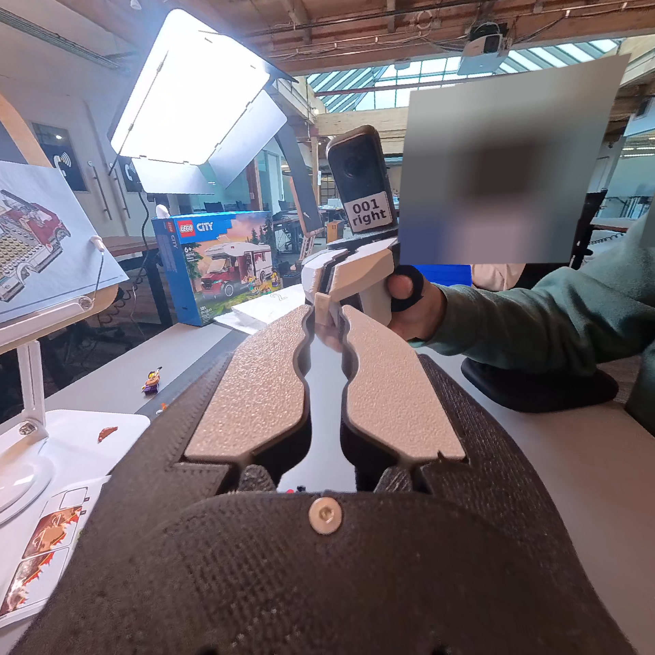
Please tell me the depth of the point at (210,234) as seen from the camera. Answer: 57.5 cm.
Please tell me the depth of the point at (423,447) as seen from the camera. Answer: 6.6 cm.
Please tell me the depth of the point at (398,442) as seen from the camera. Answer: 6.7 cm.
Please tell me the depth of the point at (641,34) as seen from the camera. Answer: 359.9 cm.
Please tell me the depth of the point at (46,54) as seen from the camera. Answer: 352.7 cm.
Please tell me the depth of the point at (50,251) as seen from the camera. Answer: 25.9 cm.
